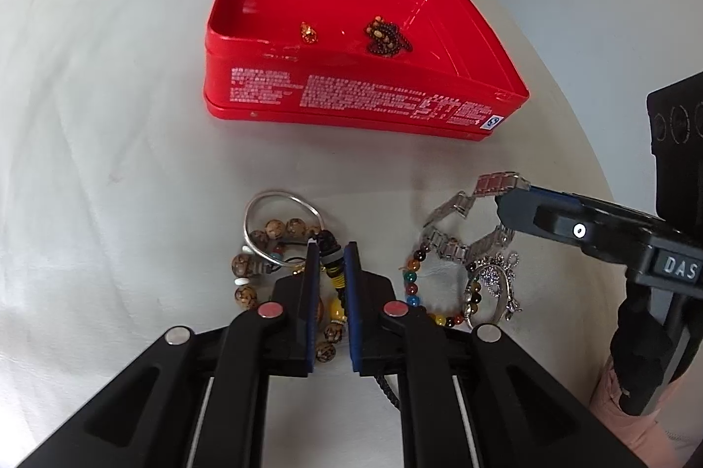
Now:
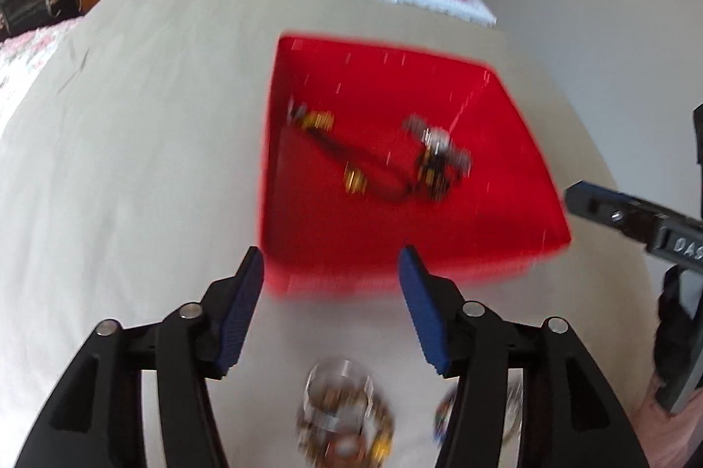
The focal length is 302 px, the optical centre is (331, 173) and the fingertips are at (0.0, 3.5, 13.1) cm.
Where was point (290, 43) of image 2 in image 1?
out of view
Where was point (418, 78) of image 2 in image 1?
out of view
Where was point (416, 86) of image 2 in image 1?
out of view
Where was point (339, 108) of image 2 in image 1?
out of view
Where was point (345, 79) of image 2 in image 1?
out of view
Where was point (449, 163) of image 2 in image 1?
[402, 34]
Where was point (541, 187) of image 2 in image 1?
[493, 53]
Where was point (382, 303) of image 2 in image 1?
[329, 134]
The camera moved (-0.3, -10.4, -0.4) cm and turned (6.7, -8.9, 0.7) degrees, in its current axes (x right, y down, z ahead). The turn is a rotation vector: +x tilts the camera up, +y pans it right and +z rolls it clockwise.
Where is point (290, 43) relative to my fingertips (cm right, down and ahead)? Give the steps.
Match in image 1: out of view, so can't triangulate
Estimated depth ~ 27.4 cm
Right of the camera ~ -4.0 cm
Down from the camera ~ -12.7 cm
Offset = (right, down, depth) - fingertips = (-4.0, -12.7, 27.4) - (0.0, 3.5, 13.1) = (-4.0, -16.2, 14.3) cm
If I closed now, would that point be between the fingertips? no
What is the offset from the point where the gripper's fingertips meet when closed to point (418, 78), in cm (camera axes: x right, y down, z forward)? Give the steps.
Match in image 1: out of view, so can't triangulate
Estimated depth ~ 32.4 cm
Right of the camera ~ 10.0 cm
Down from the camera ~ -10.9 cm
Offset = (right, down, depth) - fingertips = (10.0, -10.9, 32.4) - (0.0, 3.5, 13.1) = (10.0, -14.4, 19.3) cm
If I closed now, would that point be between the fingertips? no
